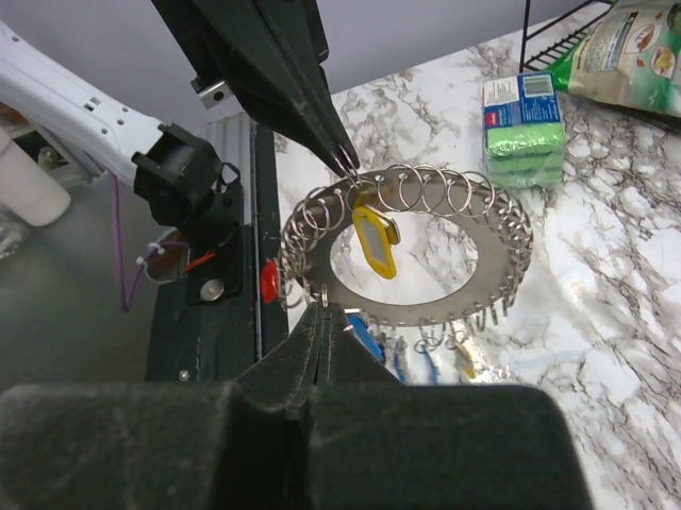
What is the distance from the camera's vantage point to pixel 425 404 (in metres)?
0.033

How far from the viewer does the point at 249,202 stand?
22.74 inches

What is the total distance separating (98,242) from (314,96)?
0.549 metres

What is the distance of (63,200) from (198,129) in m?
0.251

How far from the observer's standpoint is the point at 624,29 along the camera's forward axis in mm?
427

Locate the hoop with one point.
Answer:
(426,311)

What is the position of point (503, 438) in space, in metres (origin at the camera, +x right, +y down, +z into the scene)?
(0.012, 0.014, 0.031)

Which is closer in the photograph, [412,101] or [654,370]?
[654,370]

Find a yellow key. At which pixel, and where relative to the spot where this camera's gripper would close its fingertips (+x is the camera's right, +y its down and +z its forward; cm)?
(375,240), offset (2.3, -2.8, 7.0)

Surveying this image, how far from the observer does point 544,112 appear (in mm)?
426

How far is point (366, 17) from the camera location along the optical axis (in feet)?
2.080

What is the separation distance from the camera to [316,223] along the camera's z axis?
202mm

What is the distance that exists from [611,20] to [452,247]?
0.979 ft

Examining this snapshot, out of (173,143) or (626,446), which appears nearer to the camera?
(626,446)

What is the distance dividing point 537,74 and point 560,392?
34.6cm

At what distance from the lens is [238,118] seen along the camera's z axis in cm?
72.2

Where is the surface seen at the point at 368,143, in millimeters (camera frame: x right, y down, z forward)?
(35, -157, 580)

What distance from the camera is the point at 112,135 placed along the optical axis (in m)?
0.407

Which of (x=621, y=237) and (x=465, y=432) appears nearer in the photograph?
(x=465, y=432)
